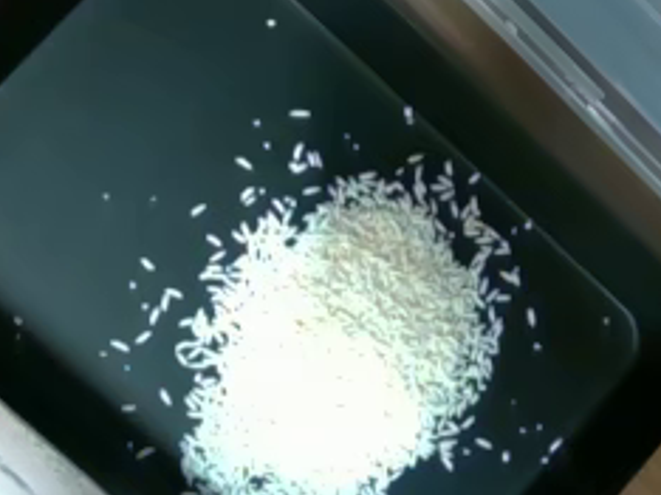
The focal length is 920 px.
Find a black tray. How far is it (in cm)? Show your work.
Location: (182, 26)
Endpoints: (95, 480), (458, 73)
Apparent size = sqrt((458 - 95)^2 + (480 - 73)^2) = 545 px
True size: about 20.4 cm
Distance from the camera = focal length * true size / apparent size = 920 * 20.4 / 545 = 34.4 cm
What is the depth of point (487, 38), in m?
0.362
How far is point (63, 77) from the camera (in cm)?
34.3
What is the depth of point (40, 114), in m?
0.341
